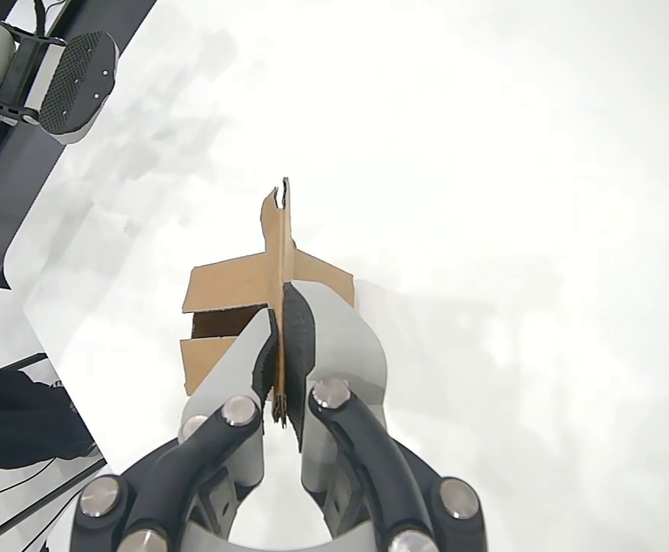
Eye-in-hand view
For this image, determine the depth of the surface at [106, 429]. Roughly is fine. Reply in plain English.
The camera depth at the surface at [106, 429] is 339 mm.
For this image, determine the depth of the surface at [668, 234]. Roughly is fine. Reply in plain English.
The camera depth at the surface at [668, 234] is 231 mm.
For this image, determine the depth of the surface at [353, 393]. Roughly is fine. Reply in plain English.
The camera depth at the surface at [353, 393] is 84 mm.
For this image, determine the depth of the surface at [43, 153]. Roughly is fine. Reply in plain English.
The camera depth at the surface at [43, 153] is 785 mm.
For this image, determine the depth of the surface at [179, 499]. Roughly is fine. Reply in plain English.
The camera depth at the surface at [179, 499] is 61 mm.
